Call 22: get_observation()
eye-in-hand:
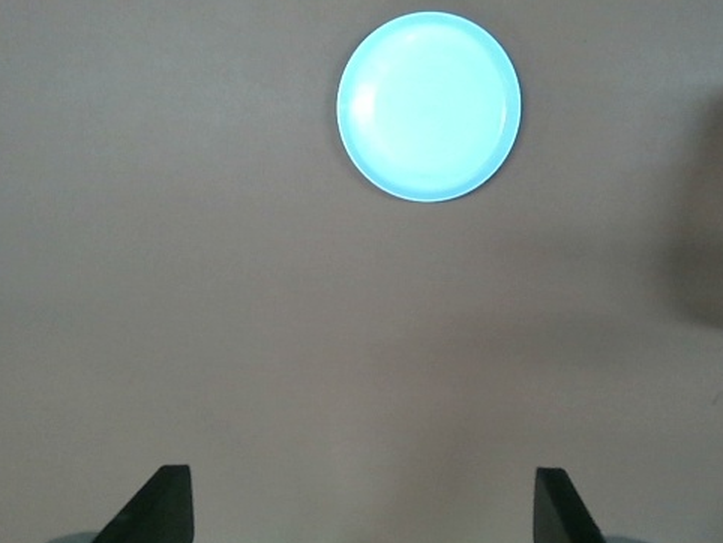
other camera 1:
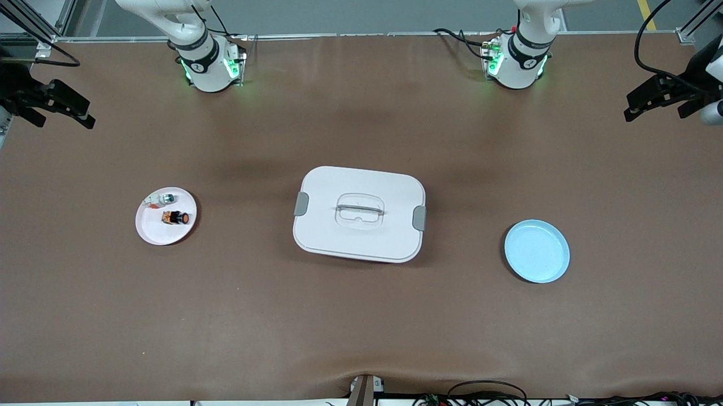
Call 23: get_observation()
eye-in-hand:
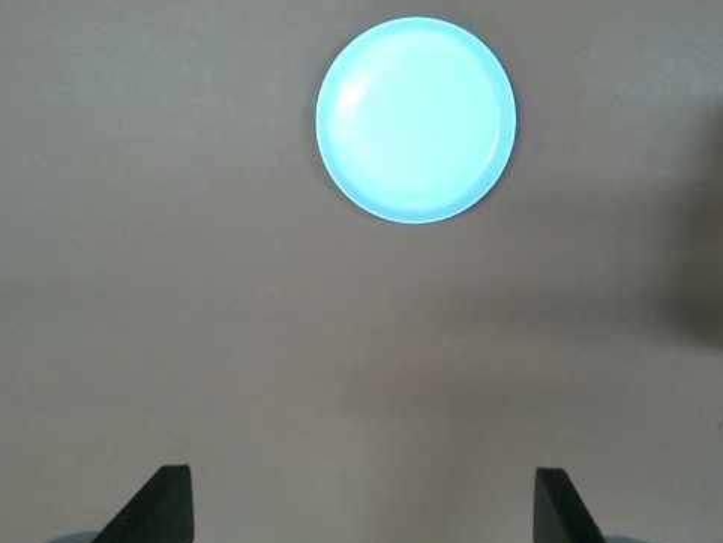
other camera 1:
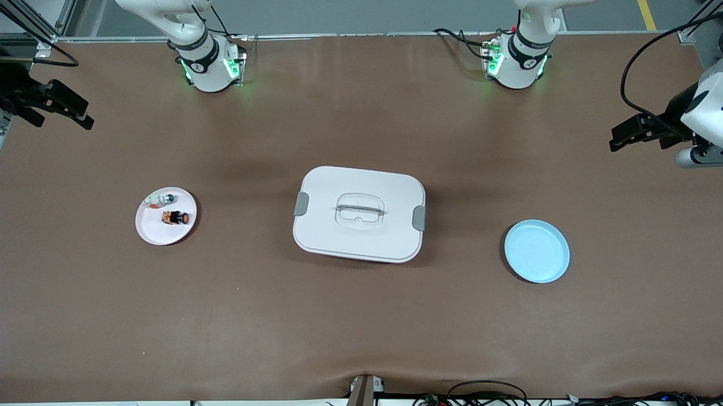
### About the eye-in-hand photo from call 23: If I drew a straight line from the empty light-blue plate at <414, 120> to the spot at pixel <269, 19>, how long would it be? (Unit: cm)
16

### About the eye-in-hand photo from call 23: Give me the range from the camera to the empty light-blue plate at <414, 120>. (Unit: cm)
55

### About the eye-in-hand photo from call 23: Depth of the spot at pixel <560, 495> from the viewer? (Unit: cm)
13

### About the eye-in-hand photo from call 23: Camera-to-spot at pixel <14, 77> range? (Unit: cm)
58

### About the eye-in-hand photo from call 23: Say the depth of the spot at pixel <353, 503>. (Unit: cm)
66

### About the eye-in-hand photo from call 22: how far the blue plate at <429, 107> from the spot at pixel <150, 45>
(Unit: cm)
30

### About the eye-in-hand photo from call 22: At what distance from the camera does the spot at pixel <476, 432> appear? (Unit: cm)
67

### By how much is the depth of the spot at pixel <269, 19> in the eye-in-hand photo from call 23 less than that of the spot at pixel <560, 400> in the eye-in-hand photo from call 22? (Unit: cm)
11

